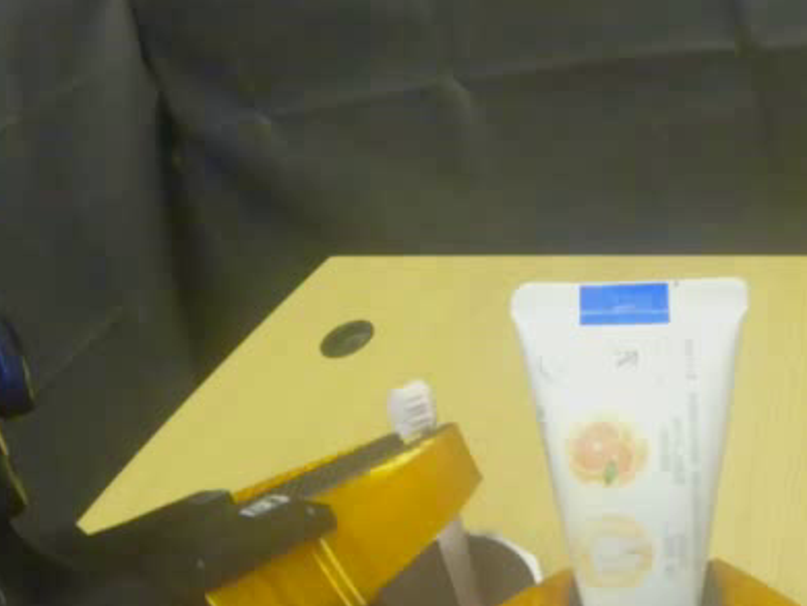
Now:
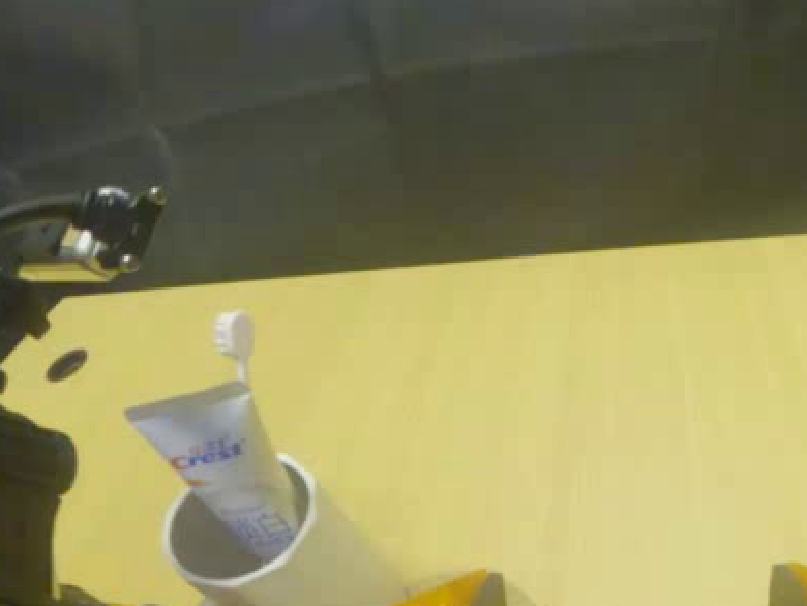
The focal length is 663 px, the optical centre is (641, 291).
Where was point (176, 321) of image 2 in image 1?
[483, 294]
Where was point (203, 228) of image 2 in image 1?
[515, 194]
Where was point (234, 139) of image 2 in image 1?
[561, 100]
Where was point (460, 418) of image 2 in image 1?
out of view
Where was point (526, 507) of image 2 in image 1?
out of view
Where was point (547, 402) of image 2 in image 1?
out of view
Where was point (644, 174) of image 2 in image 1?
out of view
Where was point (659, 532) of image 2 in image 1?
out of view
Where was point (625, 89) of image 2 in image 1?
out of view
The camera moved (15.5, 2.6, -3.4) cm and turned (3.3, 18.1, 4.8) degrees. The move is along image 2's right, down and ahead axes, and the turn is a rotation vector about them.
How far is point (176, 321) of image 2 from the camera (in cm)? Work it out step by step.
Match in image 1: (483, 294)
Lens distortion: too large to triangulate
Depth ≈ 54.3 cm
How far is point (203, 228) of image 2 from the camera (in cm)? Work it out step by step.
Match in image 1: (515, 194)
Lens distortion: too large to triangulate
Depth ≈ 65.1 cm
